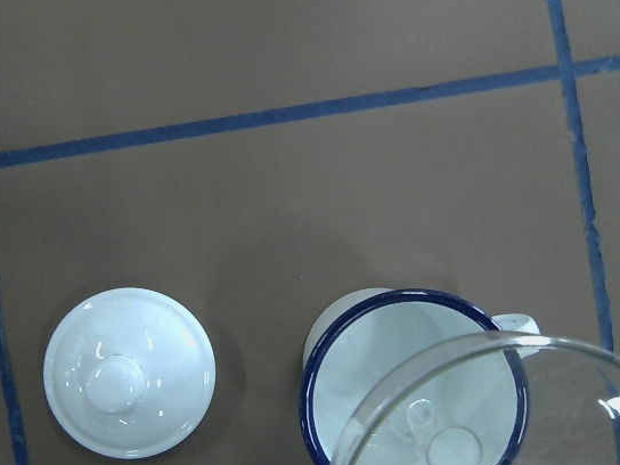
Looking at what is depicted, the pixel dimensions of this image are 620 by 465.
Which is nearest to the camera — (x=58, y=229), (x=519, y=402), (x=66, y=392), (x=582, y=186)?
(x=519, y=402)

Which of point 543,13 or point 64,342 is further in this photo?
point 543,13

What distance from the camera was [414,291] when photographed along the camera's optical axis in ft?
0.861

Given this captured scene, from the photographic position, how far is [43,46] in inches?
13.45

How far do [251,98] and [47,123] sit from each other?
13.3 centimetres

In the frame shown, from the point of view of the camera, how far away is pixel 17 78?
1.115 feet

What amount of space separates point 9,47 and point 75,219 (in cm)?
11.9

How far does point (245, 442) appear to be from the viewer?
0.344 metres

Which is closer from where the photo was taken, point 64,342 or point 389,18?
point 64,342

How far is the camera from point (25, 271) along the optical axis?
0.337 meters

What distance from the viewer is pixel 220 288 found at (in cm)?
34.6

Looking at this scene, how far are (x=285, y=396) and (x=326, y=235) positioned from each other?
11.0 centimetres

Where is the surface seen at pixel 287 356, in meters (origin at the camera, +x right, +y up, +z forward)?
(-0.015, -0.082, 0.347)

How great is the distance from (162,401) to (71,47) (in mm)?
235

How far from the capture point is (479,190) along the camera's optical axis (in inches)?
14.12

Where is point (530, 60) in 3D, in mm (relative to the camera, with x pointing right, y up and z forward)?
(148, 115, 363)

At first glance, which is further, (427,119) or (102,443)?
(427,119)

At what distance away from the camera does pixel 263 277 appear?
0.348m

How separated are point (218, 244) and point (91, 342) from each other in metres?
0.098

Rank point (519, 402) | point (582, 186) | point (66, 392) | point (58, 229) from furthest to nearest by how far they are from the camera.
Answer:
point (582, 186)
point (58, 229)
point (66, 392)
point (519, 402)

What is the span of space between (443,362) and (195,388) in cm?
17.6

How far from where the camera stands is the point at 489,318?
26.9 cm

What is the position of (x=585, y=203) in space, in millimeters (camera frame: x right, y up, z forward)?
(185, 19, 364)
